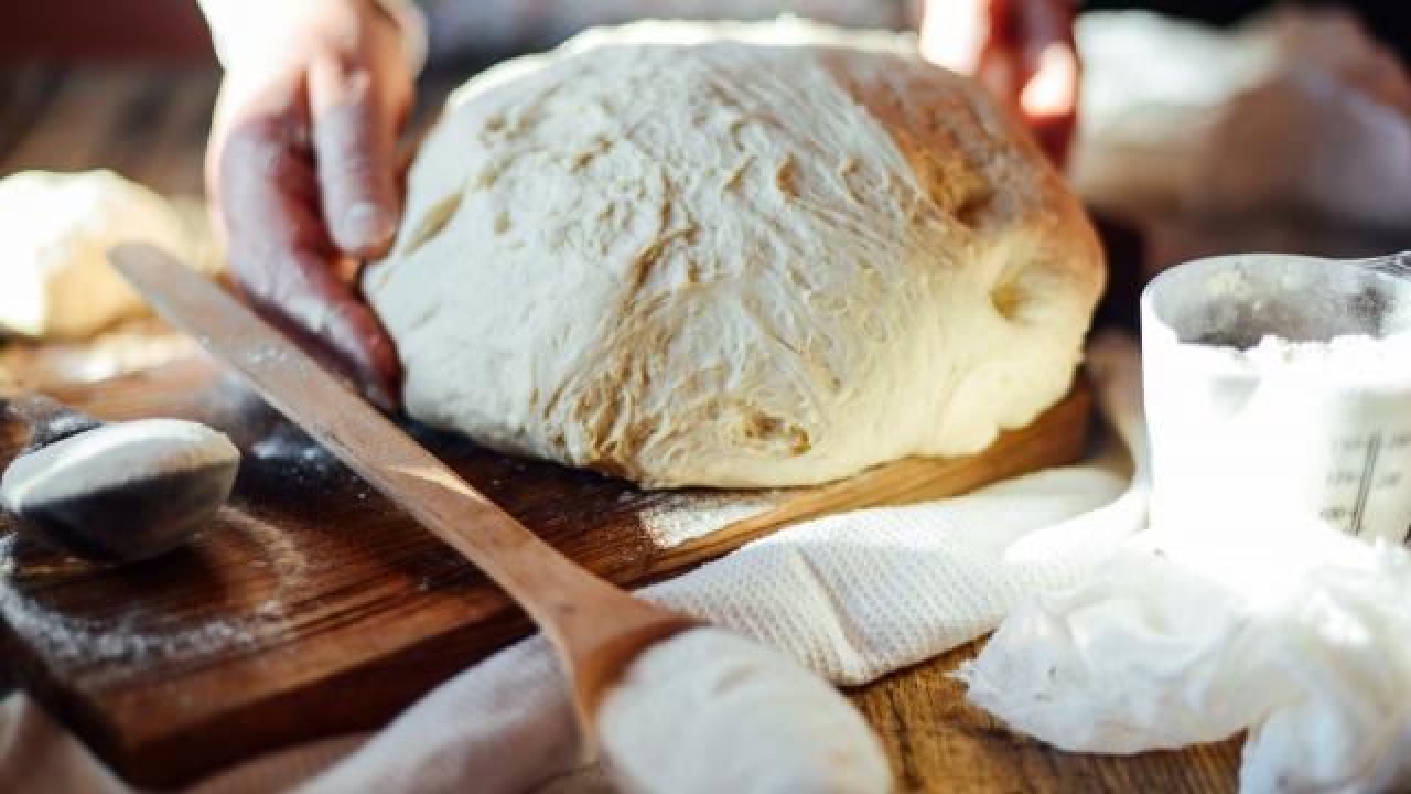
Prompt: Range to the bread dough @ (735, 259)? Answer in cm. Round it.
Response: I'd say 67 cm.

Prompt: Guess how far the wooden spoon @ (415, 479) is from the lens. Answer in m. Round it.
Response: That's 0.63 m.

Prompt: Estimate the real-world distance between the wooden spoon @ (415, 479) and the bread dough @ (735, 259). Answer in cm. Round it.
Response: Around 12 cm, point to point.

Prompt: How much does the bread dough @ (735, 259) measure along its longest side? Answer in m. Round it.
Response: I'd put the bread dough @ (735, 259) at 0.23 m.

